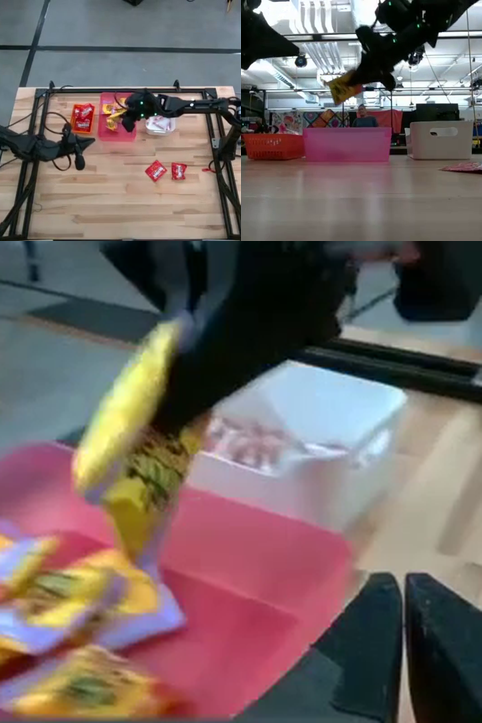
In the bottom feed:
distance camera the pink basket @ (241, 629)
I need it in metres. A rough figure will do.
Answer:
0.36
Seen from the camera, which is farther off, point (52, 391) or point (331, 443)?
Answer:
point (52, 391)
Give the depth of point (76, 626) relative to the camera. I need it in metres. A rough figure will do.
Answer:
0.34
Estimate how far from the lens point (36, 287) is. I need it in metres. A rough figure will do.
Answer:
4.36
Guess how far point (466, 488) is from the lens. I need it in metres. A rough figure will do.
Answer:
0.48
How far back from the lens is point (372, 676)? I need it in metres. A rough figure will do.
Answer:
0.06
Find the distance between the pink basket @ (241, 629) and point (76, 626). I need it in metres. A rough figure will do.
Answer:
0.09
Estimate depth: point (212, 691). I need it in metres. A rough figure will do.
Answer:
0.33
